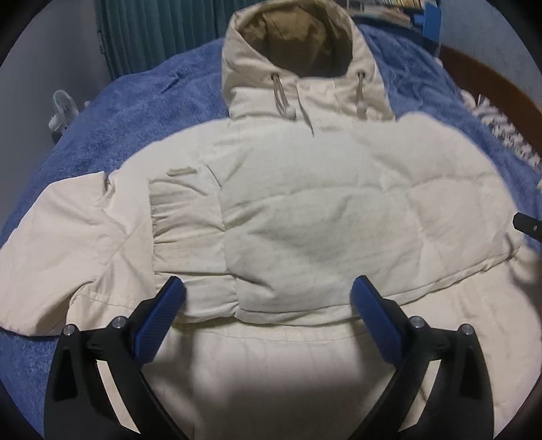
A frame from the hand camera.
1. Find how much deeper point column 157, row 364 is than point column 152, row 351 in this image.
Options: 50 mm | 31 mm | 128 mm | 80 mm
31 mm
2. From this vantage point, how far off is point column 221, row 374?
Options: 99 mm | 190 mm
99 mm
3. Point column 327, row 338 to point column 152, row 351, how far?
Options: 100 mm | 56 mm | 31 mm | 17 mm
100 mm
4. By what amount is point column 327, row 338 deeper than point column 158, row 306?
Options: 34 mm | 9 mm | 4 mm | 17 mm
34 mm
